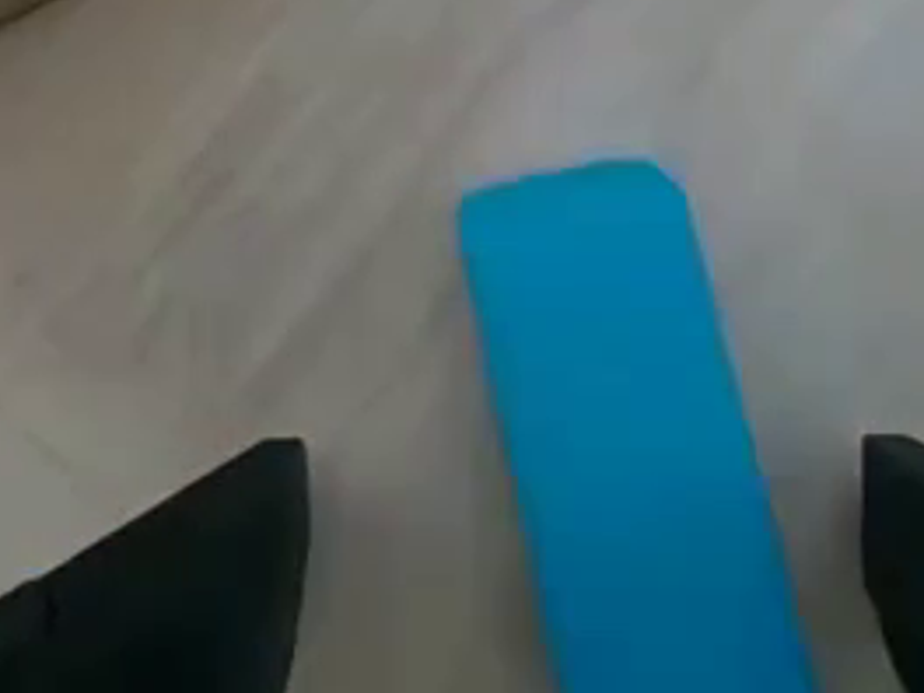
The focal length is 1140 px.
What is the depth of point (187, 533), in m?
0.084
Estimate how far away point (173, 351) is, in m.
0.117
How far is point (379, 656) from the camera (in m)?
0.107
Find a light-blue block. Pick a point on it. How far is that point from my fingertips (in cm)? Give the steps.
Where the fingertips would meet: pixel (576, 476), depth ≈ 11.0 cm
Light-blue block: pixel (635, 477), depth ≈ 10.0 cm
Forward = object depth − fingertip depth = 10.0 − 11.0 = -1.0 cm
Right of the fingertips ≈ 0.4 cm
Down from the fingertips ≈ -0.1 cm
Total distance = √(forward² + right² + down²) = √((-1.0)² + 0.4² + (-0.1)²) = 1.1 cm
